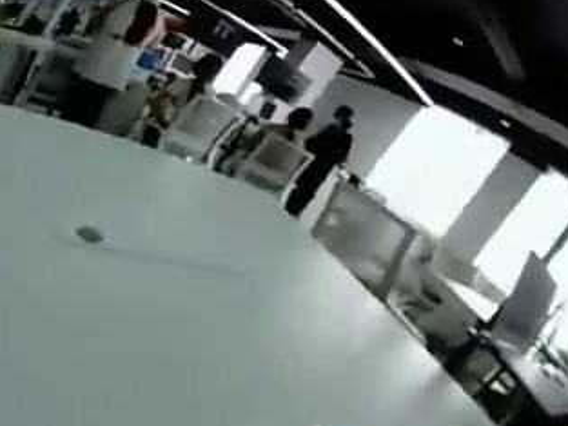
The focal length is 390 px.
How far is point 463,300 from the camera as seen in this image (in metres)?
1.901

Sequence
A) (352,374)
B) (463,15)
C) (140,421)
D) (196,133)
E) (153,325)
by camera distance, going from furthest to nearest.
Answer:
(463,15) → (196,133) → (352,374) → (153,325) → (140,421)

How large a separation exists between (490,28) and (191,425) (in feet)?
10.897

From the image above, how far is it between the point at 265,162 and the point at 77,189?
2.336 meters

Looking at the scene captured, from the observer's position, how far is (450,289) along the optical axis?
2.015 m

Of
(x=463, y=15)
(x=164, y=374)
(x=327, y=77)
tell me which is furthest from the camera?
(x=327, y=77)

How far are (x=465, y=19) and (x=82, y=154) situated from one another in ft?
10.685

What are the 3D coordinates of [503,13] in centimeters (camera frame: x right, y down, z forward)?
(153.6, -166.7, 232.5)

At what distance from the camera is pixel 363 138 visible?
5262mm

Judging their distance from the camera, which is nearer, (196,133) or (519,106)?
(196,133)

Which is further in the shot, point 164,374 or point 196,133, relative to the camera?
point 196,133

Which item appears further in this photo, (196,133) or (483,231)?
(483,231)

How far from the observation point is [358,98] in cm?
553.1

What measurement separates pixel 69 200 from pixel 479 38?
3517 mm

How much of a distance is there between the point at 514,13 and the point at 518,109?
1.306m

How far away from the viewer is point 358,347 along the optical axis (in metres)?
0.580

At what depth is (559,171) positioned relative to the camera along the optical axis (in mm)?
3439

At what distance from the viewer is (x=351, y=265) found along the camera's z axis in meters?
1.444

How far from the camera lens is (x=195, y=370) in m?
0.334

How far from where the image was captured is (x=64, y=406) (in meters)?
0.218

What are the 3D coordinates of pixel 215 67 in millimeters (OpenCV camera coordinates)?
(-486, -1017, 2498)

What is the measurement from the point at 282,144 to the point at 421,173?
2.471 meters

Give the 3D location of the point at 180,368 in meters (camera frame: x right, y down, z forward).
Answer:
(-0.099, 0.138, 0.326)
